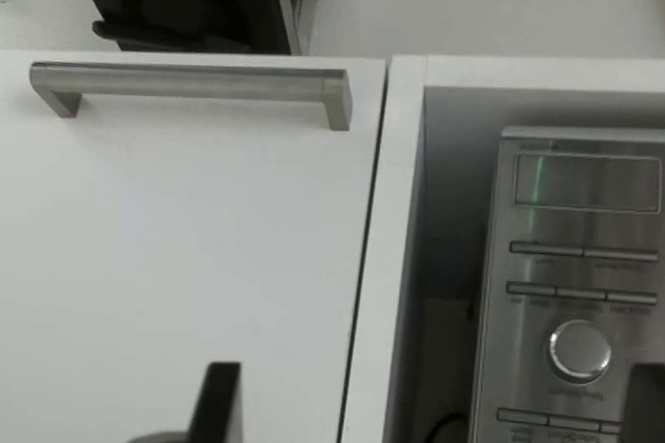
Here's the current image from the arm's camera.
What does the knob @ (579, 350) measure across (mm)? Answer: 28 millimetres
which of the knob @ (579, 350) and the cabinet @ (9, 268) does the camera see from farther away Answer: the cabinet
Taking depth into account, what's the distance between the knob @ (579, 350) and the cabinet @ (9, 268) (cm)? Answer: 29.2 centimetres
